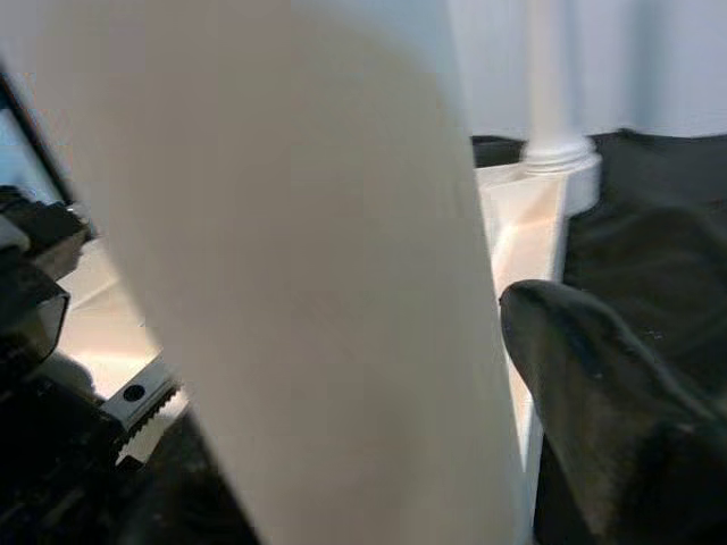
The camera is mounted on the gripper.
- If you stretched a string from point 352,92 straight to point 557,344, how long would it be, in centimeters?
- 5.0 centimeters
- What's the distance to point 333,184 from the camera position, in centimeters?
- 6.8 centimeters
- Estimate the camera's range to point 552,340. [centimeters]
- 7.4 centimeters
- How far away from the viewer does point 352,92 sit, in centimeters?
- 6.6 centimeters
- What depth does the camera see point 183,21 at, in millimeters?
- 59 millimeters
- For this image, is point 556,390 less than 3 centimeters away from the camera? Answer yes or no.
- no
